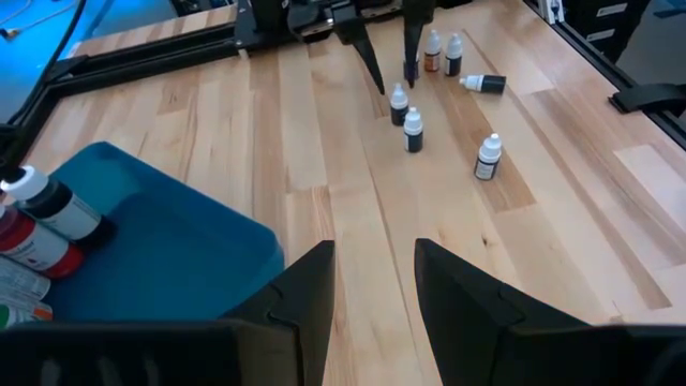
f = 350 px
[request] If I poke the right side of the red-bodied bottle at pixel (32, 246), as seen in the image, does it move closer to the white-capped bottle at pixel (413, 128)?
[reply] no
[request] To increase the gap between the red-bodied bottle at pixel (32, 246) and the white-capped bottle at pixel (413, 128) by moving only the red-bodied bottle at pixel (32, 246), do I sweep it left or right in the image?
[reply] left
[request] Rotating the picture 90 degrees counterclockwise, which would sit farther right, the white-capped bottle at pixel (413, 128) or the dark bottle at pixel (44, 196)?
[reply] the dark bottle
[request] If someone pokes the left side of the small whitish food coloring bottle at pixel (489, 151) from the camera's perspective, does it slide farther or closer with respect to the dark bottle at pixel (44, 196)?
[reply] farther
